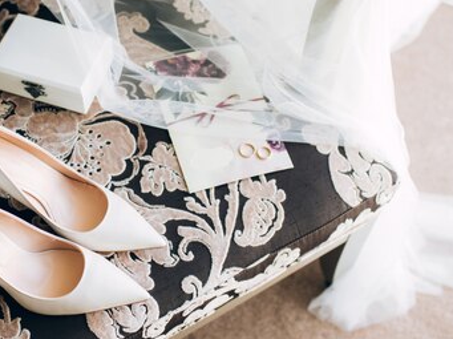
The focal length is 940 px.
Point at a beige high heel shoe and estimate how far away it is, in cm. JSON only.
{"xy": [25, 257], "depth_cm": 99.4}
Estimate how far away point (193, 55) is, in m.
1.118
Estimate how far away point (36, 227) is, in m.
1.005
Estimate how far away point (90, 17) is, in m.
1.089
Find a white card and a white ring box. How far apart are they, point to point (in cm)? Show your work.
White card: pixel (225, 130), depth ≈ 106.7 cm
White ring box: pixel (51, 63), depth ≈ 106.5 cm
Offset in the image plane ≈ 21.2 cm
Depth offset = 106.7 - 106.5 = 0.2 cm
Total distance = √(offset in the image plane² + depth offset²) = √(21.2² + 0.2²) = 21.2 cm
